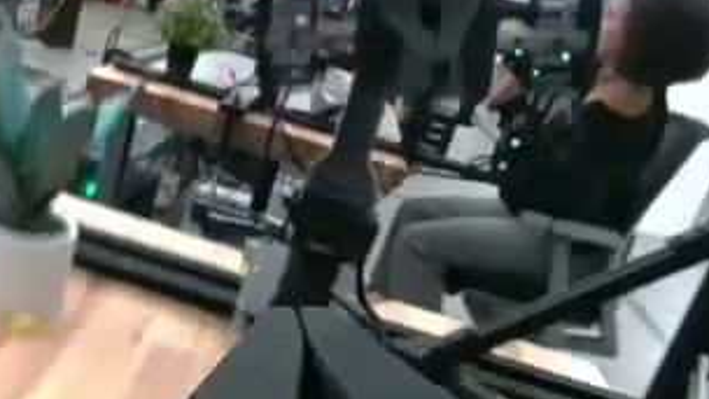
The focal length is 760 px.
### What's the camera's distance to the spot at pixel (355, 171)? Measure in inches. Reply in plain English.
The estimated depth of the spot at pixel (355, 171) from the camera is 29.0 in.

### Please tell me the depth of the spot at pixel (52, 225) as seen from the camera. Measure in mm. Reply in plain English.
Along the camera's viewing axis, the spot at pixel (52, 225) is 653 mm out.

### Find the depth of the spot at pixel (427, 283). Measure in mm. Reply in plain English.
Measured from the camera, the spot at pixel (427, 283) is 1972 mm away.

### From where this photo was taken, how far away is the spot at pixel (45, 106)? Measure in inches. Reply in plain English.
The distance between the lens and the spot at pixel (45, 106) is 23.3 in.

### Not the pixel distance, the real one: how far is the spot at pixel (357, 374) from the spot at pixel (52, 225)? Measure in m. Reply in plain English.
Measured point to point, the spot at pixel (357, 374) and the spot at pixel (52, 225) are 0.634 m apart.

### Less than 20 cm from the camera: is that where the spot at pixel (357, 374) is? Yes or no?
Yes

